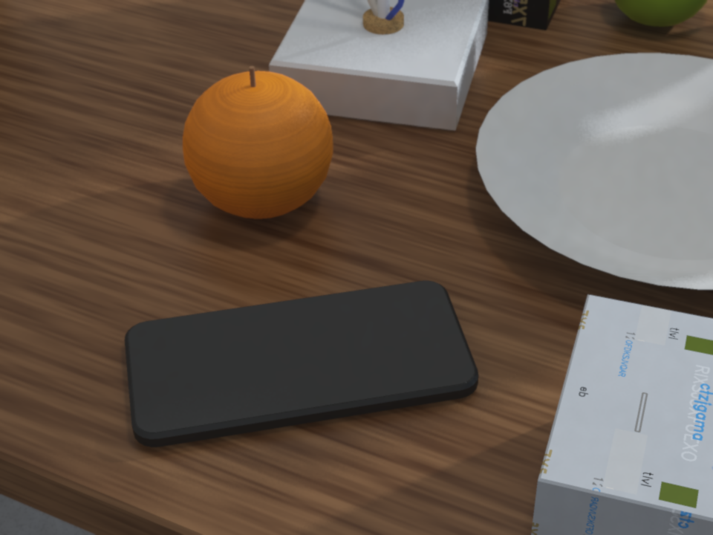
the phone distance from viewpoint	20.7 inches.
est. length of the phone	5.7 inches.
